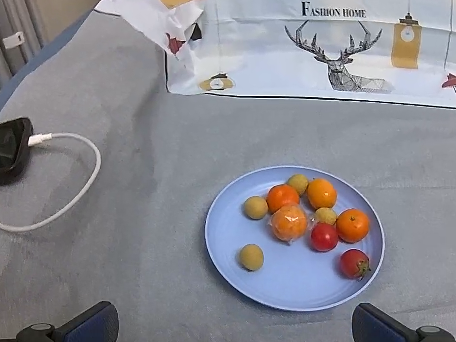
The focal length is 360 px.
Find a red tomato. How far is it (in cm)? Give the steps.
Location: (354, 263)
Opposite edges: (342, 253), (365, 274)
Size in the image = √((365 - 342)² + (274 - 253)²) = 31 px
Actual size ≈ 3.2 cm
Distance = focal length × actual size / size in the image = 360 × 3.2 / 31 = 37.2 cm
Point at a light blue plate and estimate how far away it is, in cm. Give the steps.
Location: (300, 278)
Opposite edges: (205, 238), (383, 238)
Size in the image = 383 - 205 = 178 px
Actual size ≈ 19.5 cm
Distance = focal length × actual size / size in the image = 360 × 19.5 / 178 = 39.4 cm
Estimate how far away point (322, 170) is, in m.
0.47
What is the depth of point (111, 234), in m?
0.35
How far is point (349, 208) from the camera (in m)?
0.41
